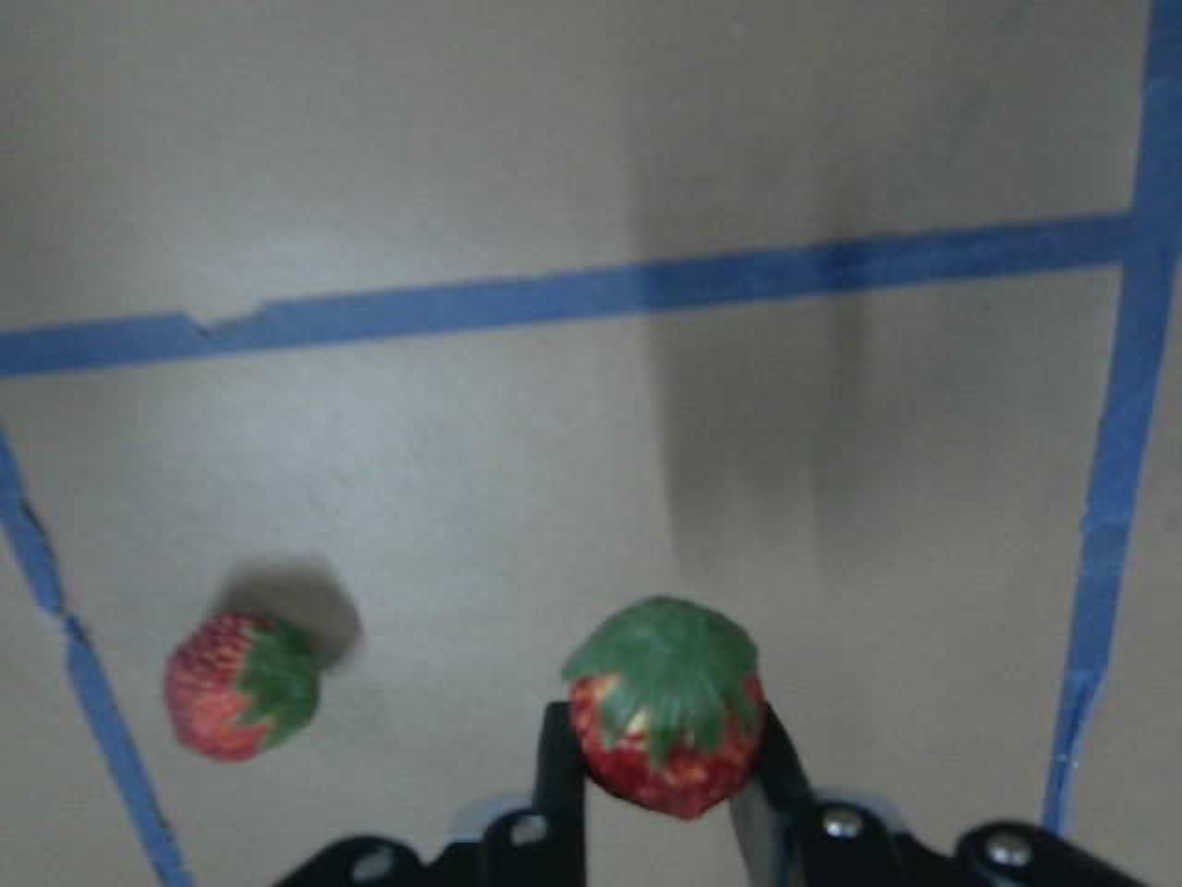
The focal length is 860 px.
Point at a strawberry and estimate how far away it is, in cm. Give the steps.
Pixel: (667, 693)
Edges: (645, 601), (692, 818)
Apparent size = √((692 − 645)² + (818 − 601)²) = 222 px
Physical size ≈ 3.2 cm
Distance from the camera = focal length × physical size ÷ apparent size = 860 × 3.2 ÷ 222 = 12.4 cm
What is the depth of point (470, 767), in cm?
22.0
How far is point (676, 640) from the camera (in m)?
0.13
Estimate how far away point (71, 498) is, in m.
0.19
